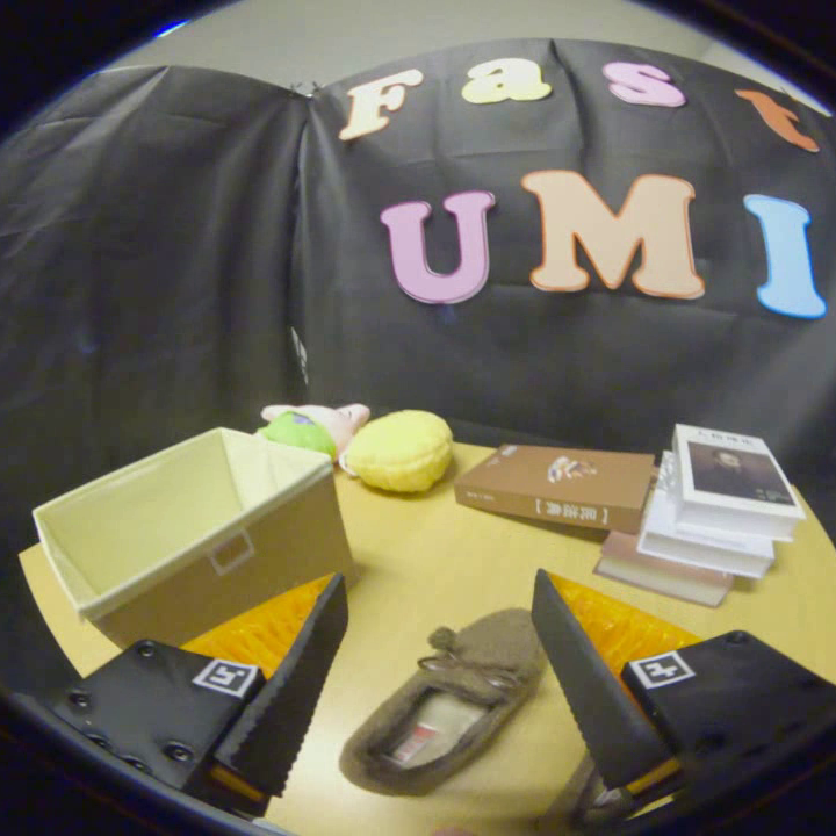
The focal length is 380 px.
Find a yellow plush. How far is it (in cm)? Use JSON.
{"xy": [396, 456], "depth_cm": 54.6}
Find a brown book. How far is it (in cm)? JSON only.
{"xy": [567, 485], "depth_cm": 47.6}
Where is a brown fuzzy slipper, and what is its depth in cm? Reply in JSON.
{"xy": [438, 710], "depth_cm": 23.2}
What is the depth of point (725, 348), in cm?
57.6
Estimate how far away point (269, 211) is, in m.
0.79
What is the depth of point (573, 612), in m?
0.11
